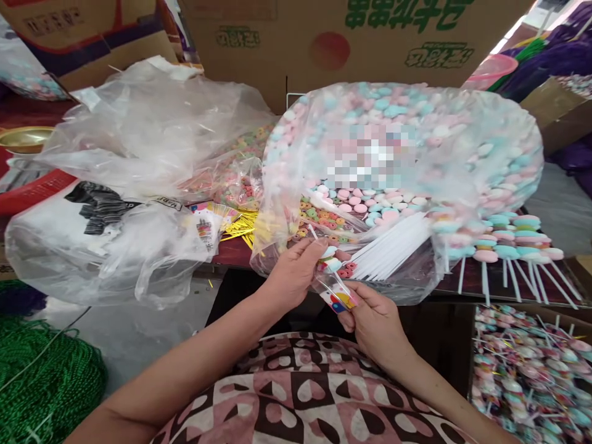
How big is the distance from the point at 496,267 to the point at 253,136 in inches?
23.48

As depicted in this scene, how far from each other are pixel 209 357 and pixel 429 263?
37.2cm

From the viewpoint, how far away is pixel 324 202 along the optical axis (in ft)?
1.28

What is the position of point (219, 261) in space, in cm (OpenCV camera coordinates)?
(-13.7, 9.3, 33.3)

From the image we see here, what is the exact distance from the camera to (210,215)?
14.49 inches

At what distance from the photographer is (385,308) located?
0.23 meters

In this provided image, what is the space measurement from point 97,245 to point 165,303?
181 mm

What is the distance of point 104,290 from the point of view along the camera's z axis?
0.27 m

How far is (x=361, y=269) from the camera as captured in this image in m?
0.33

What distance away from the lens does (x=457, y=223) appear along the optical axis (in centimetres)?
33.5

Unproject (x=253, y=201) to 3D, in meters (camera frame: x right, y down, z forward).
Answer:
(-0.087, -0.053, 0.378)

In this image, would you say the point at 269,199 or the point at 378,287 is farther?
the point at 269,199

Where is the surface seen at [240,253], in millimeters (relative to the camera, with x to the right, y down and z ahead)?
(-103, 74, 343)

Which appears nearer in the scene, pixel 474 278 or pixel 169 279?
pixel 169 279

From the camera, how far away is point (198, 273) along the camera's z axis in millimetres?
859

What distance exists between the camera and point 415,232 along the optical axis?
34.6 centimetres

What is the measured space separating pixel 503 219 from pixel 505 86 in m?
2.26

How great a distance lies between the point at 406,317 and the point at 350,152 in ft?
2.81

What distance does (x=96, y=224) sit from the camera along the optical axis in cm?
30.4

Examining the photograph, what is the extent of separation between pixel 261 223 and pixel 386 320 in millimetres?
256
